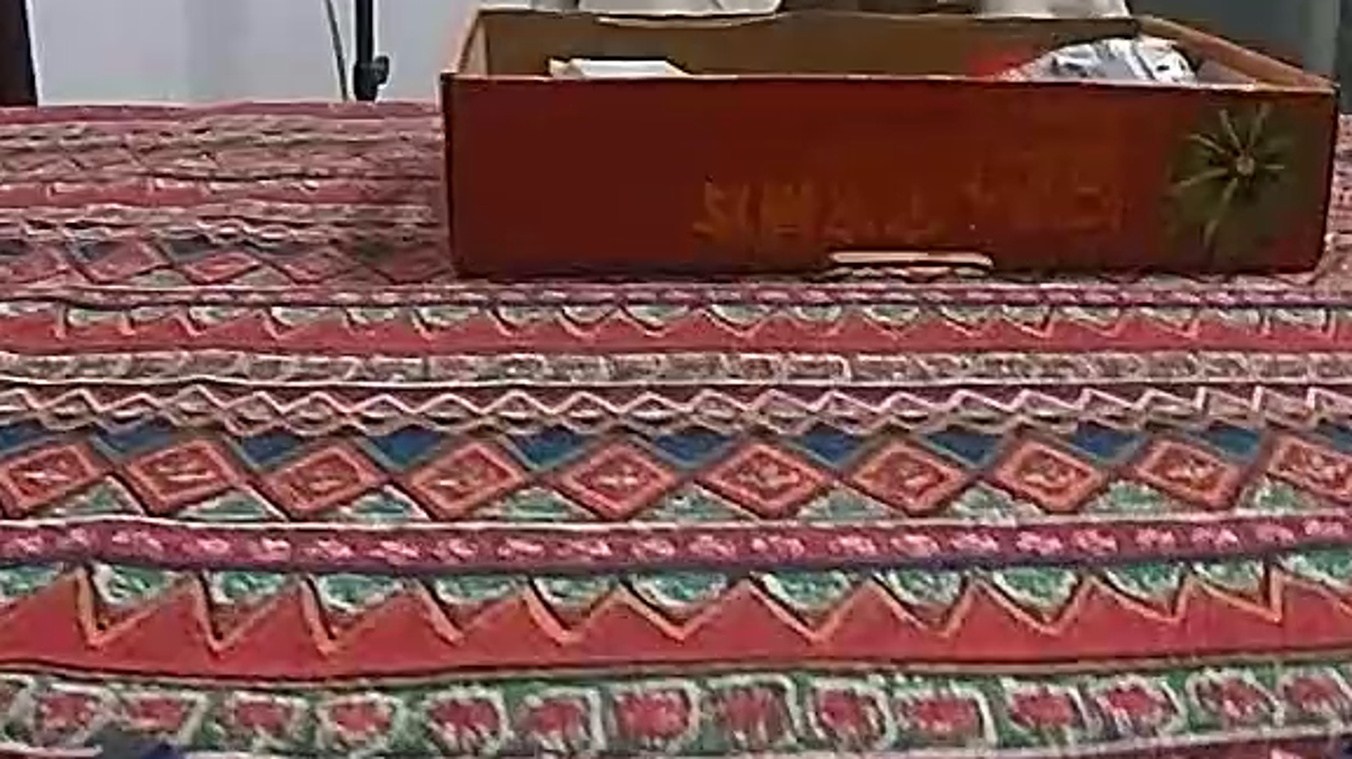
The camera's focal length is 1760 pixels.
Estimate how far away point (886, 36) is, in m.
0.809
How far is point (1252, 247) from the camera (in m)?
0.626
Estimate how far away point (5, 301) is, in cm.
54.9
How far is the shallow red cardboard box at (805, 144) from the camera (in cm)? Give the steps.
True span ~ 32.0 cm
Opposite edges: (444, 144), (1336, 144)
Span in pixels = 1336 - 444 = 892 px
Depth = focal length * true span / span in pixels = 1760 * 32.0 / 892 = 63.1 cm
